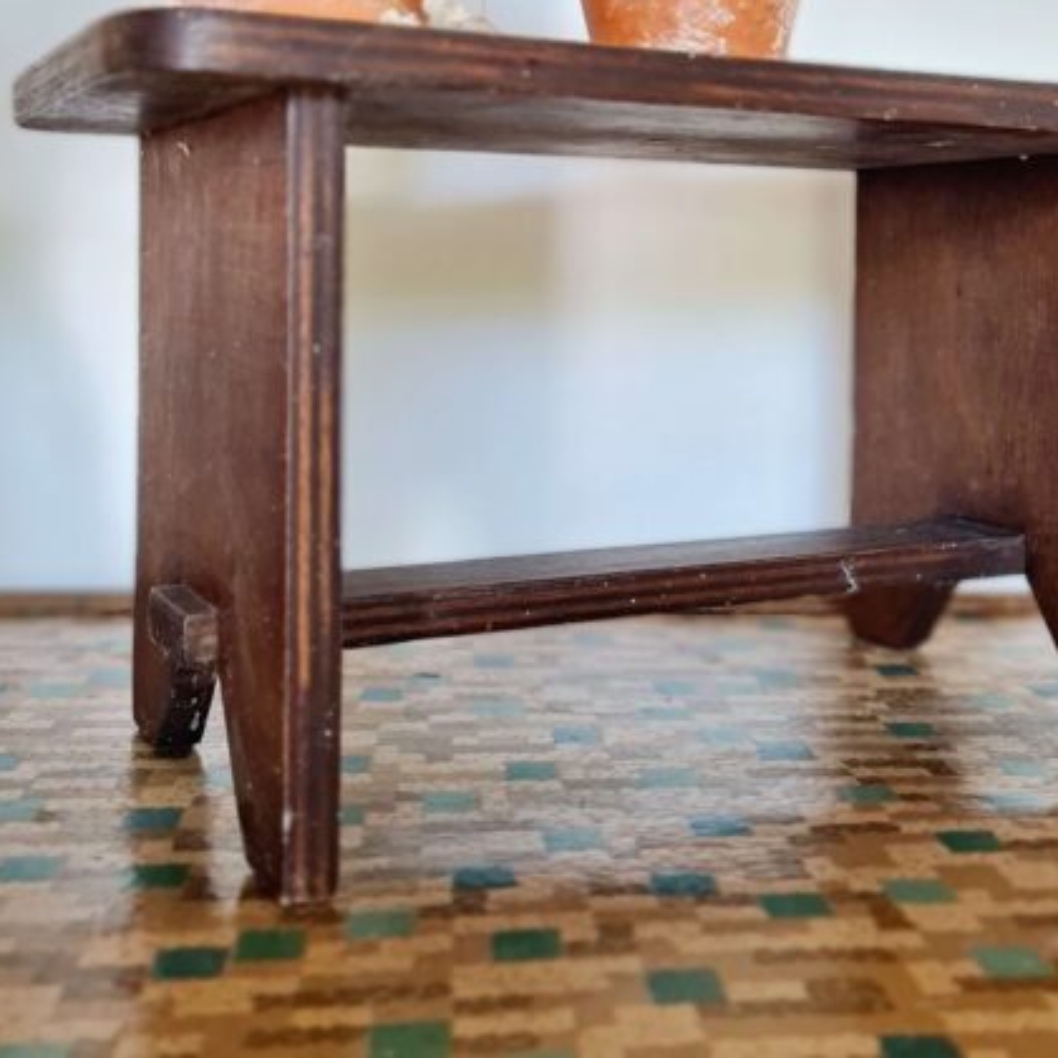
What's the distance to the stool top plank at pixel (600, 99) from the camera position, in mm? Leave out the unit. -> 617
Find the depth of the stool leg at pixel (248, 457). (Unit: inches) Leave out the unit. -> 24.5
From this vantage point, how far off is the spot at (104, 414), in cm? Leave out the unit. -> 91.4
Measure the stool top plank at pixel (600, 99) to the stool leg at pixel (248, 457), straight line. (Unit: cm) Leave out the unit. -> 13.1
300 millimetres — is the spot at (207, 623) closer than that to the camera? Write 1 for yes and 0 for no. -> 0
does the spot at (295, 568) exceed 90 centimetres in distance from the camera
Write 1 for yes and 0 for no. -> 0
